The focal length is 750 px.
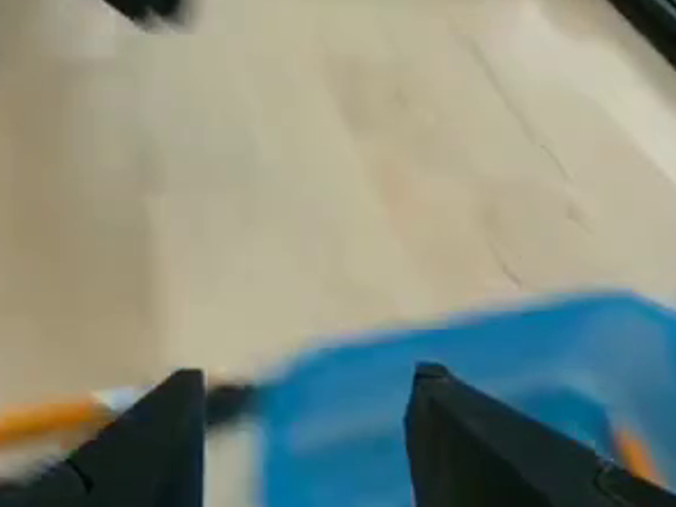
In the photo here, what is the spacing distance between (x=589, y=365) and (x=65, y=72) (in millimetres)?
240

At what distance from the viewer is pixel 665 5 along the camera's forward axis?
17.71 inches

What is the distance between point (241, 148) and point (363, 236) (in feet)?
0.212

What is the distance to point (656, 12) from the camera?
450 millimetres

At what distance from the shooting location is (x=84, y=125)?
29.6 centimetres

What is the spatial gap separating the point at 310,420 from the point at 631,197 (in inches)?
7.78

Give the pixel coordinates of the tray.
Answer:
(573, 425)

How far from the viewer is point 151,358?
22.7cm

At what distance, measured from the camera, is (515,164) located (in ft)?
1.121

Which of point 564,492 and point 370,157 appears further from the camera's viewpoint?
point 370,157

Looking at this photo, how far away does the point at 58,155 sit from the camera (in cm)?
28.1

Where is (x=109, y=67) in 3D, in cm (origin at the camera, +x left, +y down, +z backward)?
(10.3, -8.4, -32.8)

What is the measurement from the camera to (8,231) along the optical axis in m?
0.248

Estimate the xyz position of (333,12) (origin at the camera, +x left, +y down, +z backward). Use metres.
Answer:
(0.004, -0.127, -0.402)

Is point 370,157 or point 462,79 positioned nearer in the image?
point 370,157

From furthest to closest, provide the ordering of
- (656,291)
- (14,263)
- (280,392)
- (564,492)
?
1. (656,291)
2. (14,263)
3. (280,392)
4. (564,492)

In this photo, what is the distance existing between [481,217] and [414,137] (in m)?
0.053

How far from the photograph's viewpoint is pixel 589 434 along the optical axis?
247 millimetres
